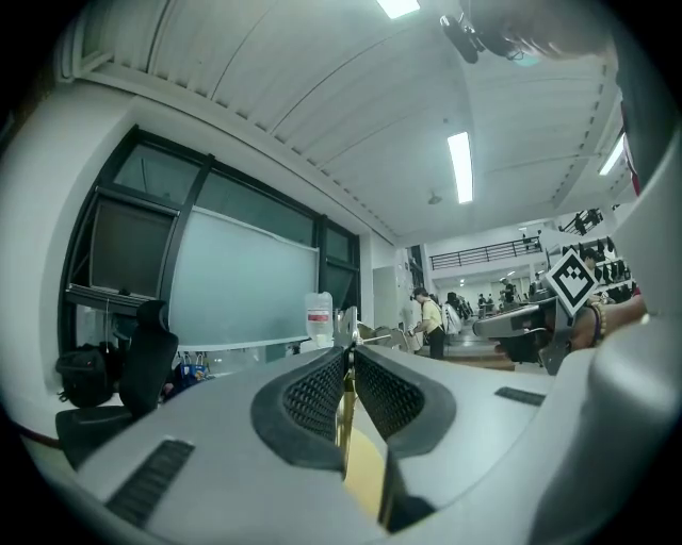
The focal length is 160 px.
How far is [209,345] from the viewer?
1075mm

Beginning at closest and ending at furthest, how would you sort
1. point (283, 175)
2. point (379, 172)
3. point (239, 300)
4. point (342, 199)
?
1. point (239, 300)
2. point (283, 175)
3. point (379, 172)
4. point (342, 199)

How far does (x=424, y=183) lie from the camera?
78.34 inches

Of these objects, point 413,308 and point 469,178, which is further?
point 413,308

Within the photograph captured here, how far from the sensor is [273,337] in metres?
1.582

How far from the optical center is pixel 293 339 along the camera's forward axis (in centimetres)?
176.5

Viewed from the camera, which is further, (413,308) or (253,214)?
(413,308)

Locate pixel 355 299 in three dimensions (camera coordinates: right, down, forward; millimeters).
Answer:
(204, 519, 2750)

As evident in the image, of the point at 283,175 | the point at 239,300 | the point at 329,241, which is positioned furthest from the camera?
the point at 329,241

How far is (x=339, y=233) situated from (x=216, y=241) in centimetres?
199.0

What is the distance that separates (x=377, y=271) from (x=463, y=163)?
1926mm

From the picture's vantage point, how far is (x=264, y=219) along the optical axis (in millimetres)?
1748

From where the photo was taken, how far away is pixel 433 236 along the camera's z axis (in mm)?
3296

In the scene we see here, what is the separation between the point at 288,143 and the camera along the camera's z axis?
4.720ft

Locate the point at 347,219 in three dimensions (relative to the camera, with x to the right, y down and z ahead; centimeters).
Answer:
(7.1, -81.7, 255.2)

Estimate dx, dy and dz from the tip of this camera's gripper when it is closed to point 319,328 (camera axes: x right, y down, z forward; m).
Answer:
(-0.226, 0.472, 1.269)

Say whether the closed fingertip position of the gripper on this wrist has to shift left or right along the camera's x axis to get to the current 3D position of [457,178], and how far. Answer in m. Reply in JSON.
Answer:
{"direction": "right", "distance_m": 1.253}

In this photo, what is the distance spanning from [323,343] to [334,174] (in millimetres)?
2000

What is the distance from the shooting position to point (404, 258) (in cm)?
442.3

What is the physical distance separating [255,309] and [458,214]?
3610mm

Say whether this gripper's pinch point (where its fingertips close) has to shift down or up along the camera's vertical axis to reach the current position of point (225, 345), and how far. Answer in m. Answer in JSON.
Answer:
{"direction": "down", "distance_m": 0.634}

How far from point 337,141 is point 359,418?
2.865 m

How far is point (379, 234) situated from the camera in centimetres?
320.5

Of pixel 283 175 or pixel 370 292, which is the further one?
pixel 370 292

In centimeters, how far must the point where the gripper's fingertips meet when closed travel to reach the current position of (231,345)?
166.4

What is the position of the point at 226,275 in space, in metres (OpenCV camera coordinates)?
(-1.080, 0.050, 1.294)

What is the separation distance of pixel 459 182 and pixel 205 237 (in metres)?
2.681
